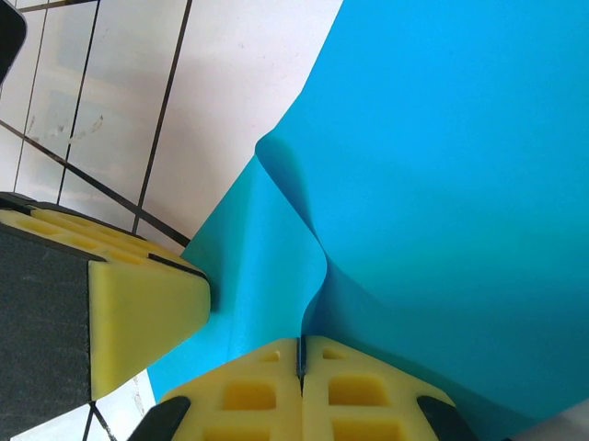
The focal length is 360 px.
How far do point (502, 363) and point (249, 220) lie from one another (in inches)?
2.96

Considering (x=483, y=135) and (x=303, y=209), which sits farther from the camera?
(x=303, y=209)

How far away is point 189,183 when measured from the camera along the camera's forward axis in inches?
5.48

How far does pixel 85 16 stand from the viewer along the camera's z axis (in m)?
0.220

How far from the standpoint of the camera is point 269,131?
4.50 inches

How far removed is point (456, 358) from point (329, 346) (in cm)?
2.7

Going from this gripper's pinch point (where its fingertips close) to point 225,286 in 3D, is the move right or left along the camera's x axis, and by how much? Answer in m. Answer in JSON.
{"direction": "left", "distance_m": 0.025}

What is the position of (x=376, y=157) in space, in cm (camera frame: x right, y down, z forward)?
(2.0, -1.6, 8.7)

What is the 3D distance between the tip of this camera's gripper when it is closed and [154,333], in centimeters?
4.2

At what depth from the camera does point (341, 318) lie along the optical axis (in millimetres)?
90

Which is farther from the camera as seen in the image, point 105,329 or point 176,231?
point 176,231

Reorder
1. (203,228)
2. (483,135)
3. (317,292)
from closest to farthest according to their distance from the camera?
(483,135), (317,292), (203,228)

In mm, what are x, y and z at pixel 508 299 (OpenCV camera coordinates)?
(40, 14, 67)

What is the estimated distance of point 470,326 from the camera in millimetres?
71

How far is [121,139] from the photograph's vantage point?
178mm

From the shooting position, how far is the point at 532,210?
0.215 ft

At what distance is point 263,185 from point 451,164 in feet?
0.179

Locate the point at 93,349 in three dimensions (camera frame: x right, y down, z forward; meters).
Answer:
(-0.050, 0.031, 0.089)

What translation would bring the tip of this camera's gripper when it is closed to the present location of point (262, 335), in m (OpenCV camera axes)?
(-0.011, -0.002, 0.012)

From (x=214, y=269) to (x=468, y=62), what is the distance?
0.095 metres

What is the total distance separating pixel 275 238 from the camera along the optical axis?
10.5 cm

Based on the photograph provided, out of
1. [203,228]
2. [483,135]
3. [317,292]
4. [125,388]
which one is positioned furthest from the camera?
[125,388]

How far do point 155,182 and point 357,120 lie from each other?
9.9cm

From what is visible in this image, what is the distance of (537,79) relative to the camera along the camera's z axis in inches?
2.61

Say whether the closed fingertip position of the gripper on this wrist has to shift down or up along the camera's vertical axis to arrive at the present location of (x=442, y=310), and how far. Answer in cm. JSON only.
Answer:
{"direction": "up", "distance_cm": 1.7}

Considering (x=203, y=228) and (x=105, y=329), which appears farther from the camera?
(x=203, y=228)

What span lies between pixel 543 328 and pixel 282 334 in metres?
0.061
